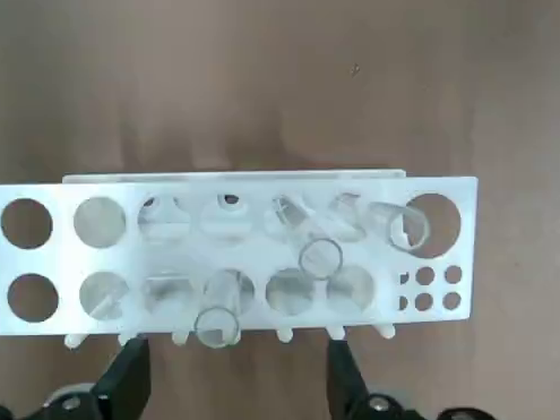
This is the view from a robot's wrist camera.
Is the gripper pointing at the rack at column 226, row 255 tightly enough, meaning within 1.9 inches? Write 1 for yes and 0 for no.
1
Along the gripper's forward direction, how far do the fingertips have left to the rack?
It's 1.7 inches.
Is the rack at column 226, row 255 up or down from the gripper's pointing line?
The gripper should go up.
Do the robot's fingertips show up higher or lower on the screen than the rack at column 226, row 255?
In the picture, the robot's fingertips appear lower than the rack at column 226, row 255.
